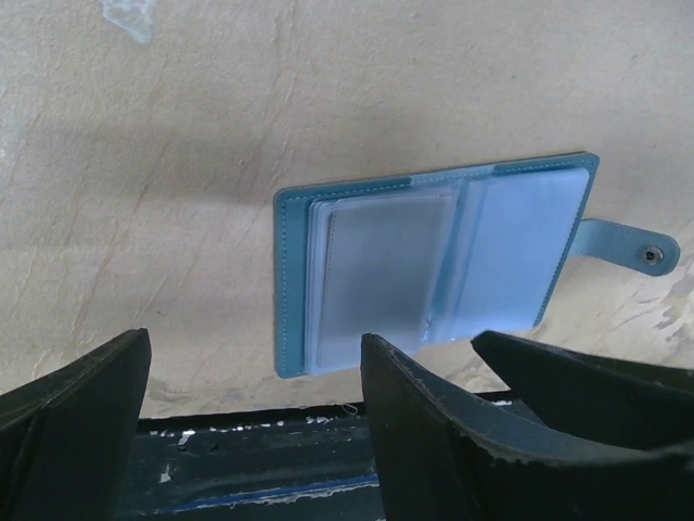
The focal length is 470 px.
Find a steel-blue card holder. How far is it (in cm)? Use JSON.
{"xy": [479, 223], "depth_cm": 21.2}
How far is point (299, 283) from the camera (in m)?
0.206
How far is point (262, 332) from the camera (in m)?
0.222
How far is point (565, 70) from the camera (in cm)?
19.4
